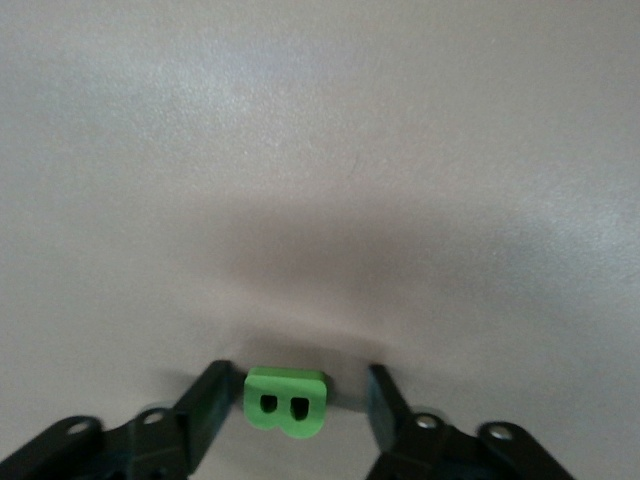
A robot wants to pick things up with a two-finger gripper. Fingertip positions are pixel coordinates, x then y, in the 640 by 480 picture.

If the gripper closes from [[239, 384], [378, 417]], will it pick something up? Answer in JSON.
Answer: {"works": false, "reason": "blocked"}

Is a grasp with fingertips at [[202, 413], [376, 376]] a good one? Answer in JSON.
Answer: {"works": false, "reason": "blocked"}

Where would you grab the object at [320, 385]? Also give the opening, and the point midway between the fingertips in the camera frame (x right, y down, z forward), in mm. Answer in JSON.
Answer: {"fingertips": [[282, 453], [291, 343]], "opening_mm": 47, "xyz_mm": [-14, 61, 150]}

